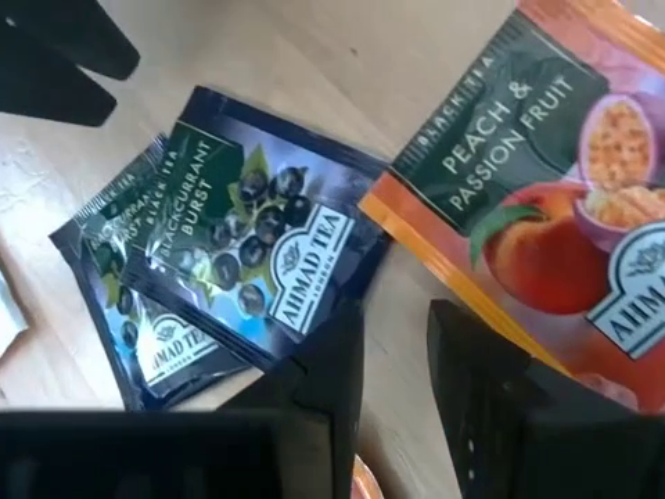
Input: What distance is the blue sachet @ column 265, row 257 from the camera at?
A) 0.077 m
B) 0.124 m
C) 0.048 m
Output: B) 0.124 m
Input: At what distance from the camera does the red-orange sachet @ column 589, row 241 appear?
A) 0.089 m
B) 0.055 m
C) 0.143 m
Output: A) 0.089 m
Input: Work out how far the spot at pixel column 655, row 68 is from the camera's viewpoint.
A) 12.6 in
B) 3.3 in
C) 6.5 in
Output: B) 3.3 in
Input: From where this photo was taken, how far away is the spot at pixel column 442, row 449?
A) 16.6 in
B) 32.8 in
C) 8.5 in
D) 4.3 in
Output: D) 4.3 in
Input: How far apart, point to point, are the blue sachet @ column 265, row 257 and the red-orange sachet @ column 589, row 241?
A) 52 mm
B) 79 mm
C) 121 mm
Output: B) 79 mm
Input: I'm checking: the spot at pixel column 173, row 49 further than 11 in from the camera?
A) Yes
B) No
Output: B) No
